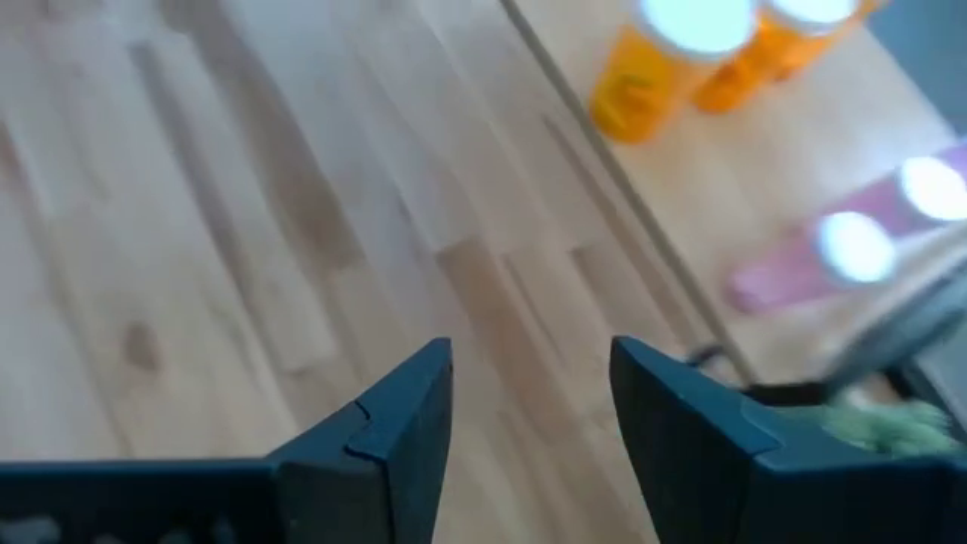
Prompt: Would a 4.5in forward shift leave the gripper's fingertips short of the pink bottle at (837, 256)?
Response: No.

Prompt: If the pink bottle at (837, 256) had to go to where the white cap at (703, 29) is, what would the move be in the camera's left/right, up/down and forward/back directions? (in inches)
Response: 2.3in left, 3.3in up, 0.5in back.

